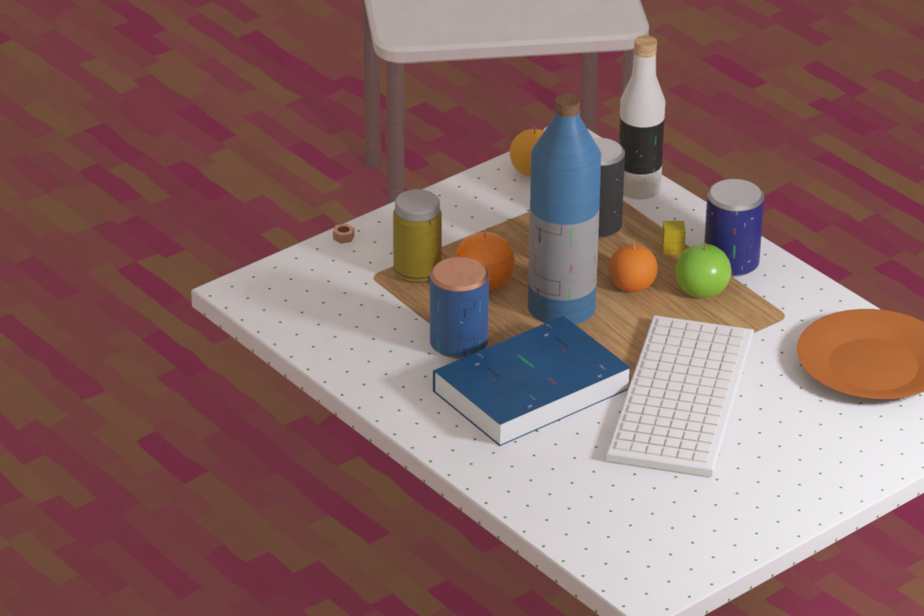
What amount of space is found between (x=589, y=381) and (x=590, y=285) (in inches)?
7.32

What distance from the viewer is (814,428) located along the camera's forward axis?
391.8 centimetres

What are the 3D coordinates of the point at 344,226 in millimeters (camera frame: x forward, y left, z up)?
(4259, 156, 108)

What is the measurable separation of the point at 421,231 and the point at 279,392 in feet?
3.223

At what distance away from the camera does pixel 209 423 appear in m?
4.975

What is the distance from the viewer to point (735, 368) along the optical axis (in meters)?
3.997

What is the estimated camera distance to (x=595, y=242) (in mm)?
4049

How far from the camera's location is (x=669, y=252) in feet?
13.868

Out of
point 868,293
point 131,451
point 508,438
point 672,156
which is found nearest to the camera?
point 508,438

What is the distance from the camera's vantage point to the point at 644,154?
4301 millimetres

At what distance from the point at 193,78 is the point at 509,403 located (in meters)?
2.084

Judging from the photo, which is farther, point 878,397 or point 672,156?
point 672,156

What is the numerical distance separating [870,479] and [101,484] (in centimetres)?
145.0

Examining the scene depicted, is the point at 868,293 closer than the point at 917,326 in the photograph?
No

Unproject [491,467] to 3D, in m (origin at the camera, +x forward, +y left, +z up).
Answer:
(3.851, -0.036, -0.192)

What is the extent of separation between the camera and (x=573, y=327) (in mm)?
4034

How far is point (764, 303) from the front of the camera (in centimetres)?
413.9
